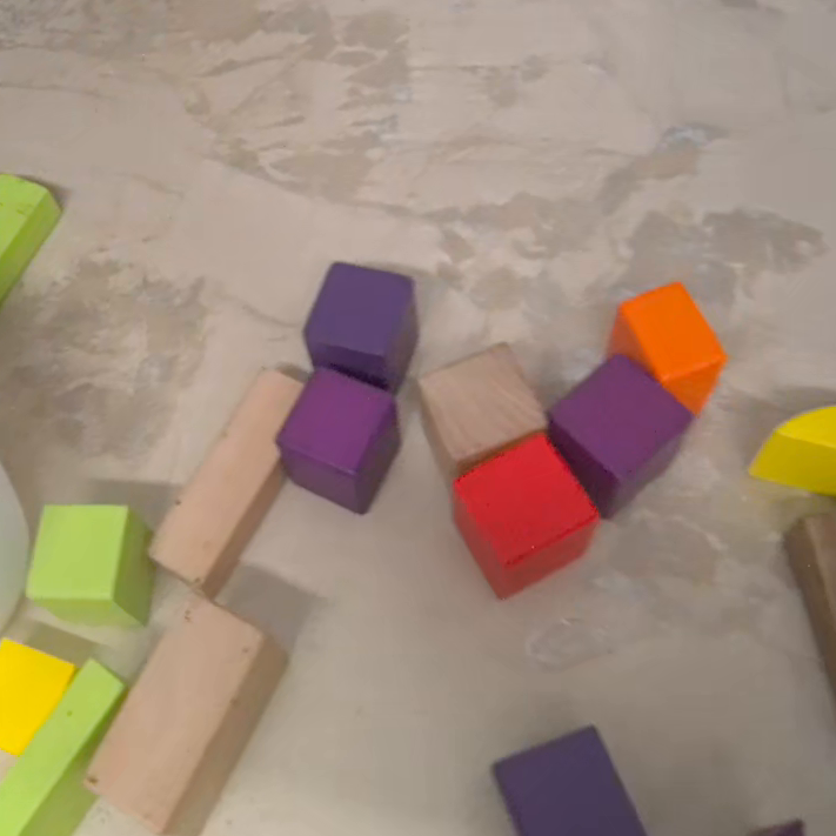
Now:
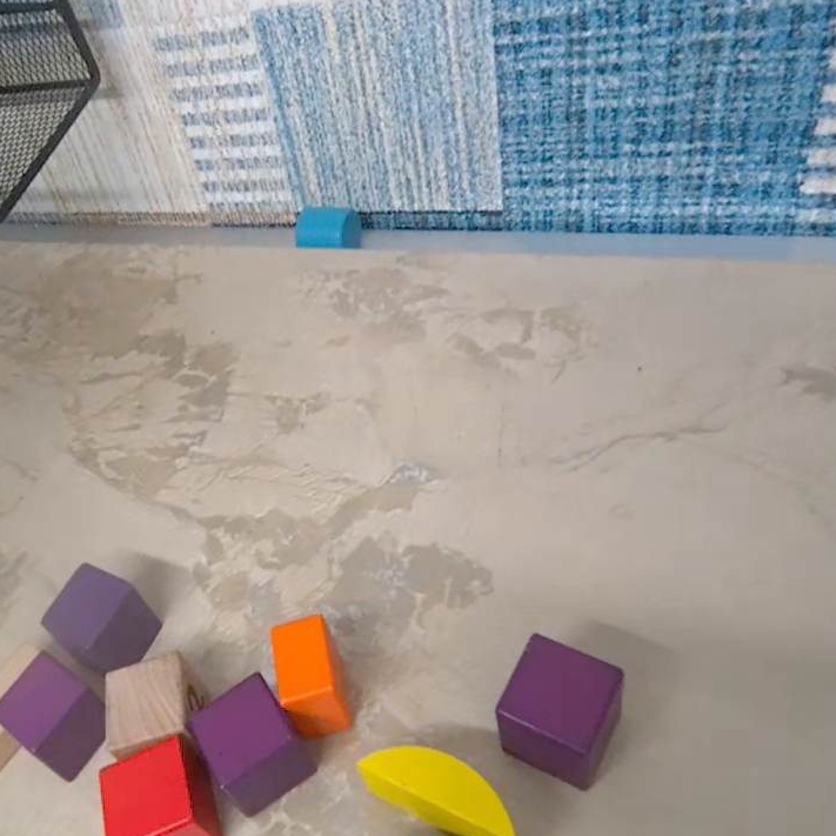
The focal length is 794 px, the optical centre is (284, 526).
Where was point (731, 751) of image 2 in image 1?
out of view
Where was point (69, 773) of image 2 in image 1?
[360, 505]
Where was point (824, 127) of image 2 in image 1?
out of view
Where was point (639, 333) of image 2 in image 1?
out of view
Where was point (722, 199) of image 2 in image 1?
out of view
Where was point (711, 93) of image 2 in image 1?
out of view
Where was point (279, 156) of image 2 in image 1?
out of view
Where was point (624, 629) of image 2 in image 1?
out of view
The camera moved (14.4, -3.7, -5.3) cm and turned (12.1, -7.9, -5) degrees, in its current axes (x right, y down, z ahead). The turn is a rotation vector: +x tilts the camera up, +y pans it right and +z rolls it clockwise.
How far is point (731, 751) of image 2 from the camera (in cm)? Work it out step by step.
Match in image 1: out of view, so can't triangulate
Depth ≈ 24.8 cm
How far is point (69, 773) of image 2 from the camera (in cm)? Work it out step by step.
Match in image 1: (360, 505)
Lens distortion: small, but non-square pixels can throw off triangulation
Depth ≈ 30.8 cm
